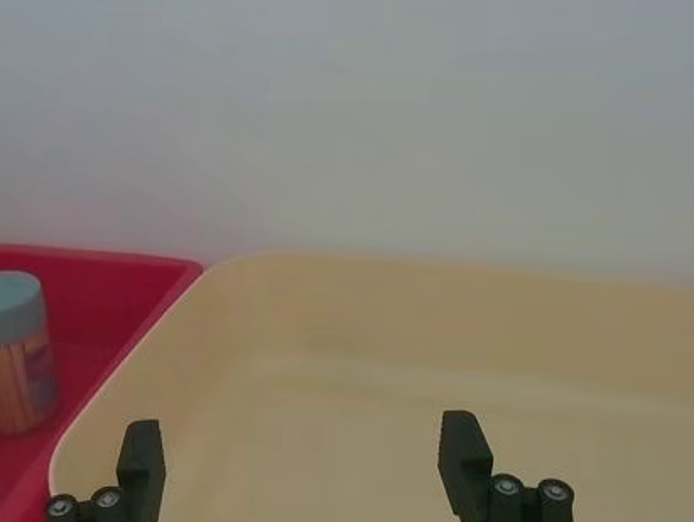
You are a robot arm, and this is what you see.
Where along the depth axis is the point at (232, 233), counting from the camera, in centimetres?
Answer: 42.7
How far away from the viewer does the point at (416, 119) sit, in centimetres?
Answer: 37.9
Where along the depth axis is the point at (601, 154), counting from the camera, in centimetres?
Answer: 37.0
distance camera the point at (397, 282)
Answer in centimetres.
Answer: 40.3
